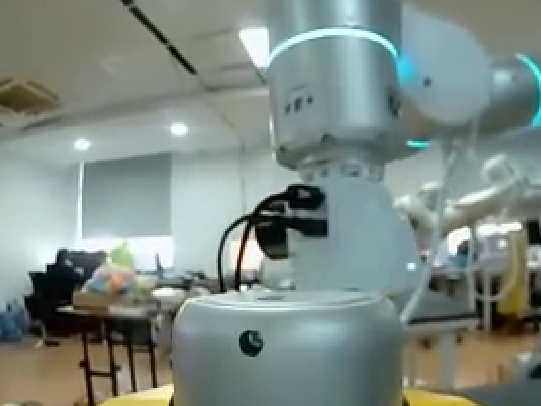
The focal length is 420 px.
Next: the spot at pixel (134, 97) or the spot at pixel (500, 48), which is closer to the camera? -> The spot at pixel (500, 48)
Seen from the camera, which is farther off, the spot at pixel (196, 99) or the spot at pixel (102, 385)? -> The spot at pixel (196, 99)
Find which of the spot at pixel (387, 101) and the spot at pixel (36, 338) lies farther from the camera. -> The spot at pixel (36, 338)
What's the range from the camera to the spot at pixel (38, 279)? A rough figure will do. -> 4.7 meters
